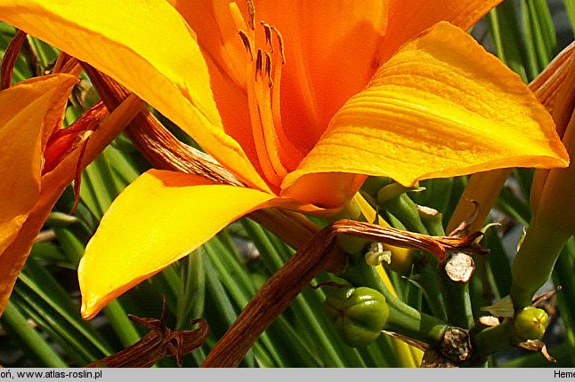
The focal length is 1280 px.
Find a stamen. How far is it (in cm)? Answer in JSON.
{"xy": [264, 92], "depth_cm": 25.6}
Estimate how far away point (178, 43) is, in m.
0.25
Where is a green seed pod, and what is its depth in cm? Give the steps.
Pixel: (357, 314)
Endpoints: (328, 293), (380, 331)
Size in the image = √((380 - 328)² + (331 - 293)²) = 64 px
True size ≈ 1.2 cm
Depth = focal length · true size / size in the image = 1280 · 1.2 / 64 = 24.0 cm
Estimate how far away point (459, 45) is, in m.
0.23
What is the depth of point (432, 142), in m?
0.22
